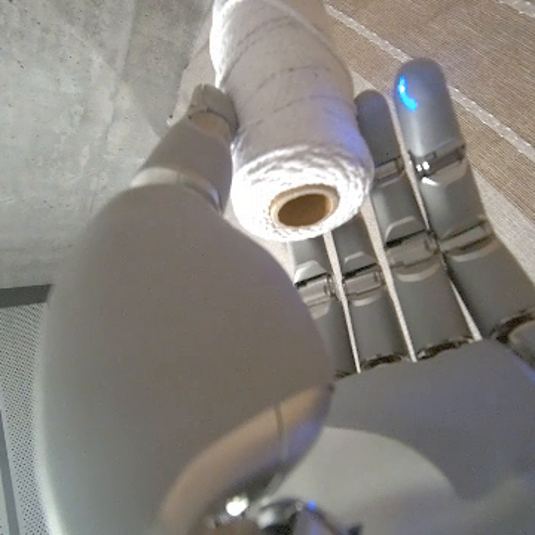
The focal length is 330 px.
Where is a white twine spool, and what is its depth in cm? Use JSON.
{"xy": [300, 150], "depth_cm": 10.1}
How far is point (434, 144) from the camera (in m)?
0.104
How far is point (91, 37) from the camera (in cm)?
79.9
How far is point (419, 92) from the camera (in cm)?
10.4
